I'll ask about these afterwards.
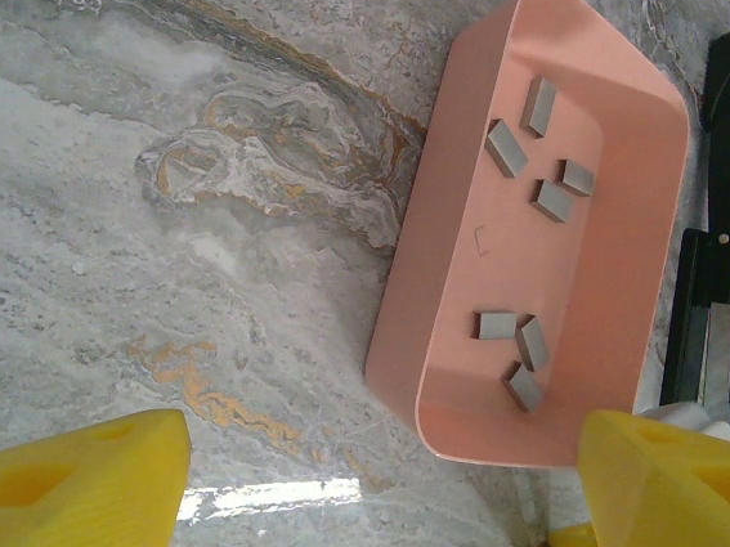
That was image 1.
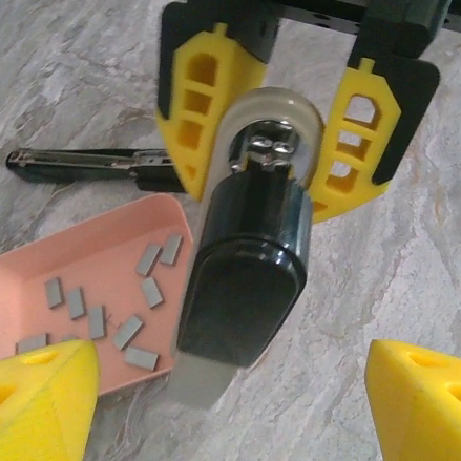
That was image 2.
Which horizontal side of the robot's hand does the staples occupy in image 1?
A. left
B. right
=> B
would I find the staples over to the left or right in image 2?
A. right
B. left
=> B
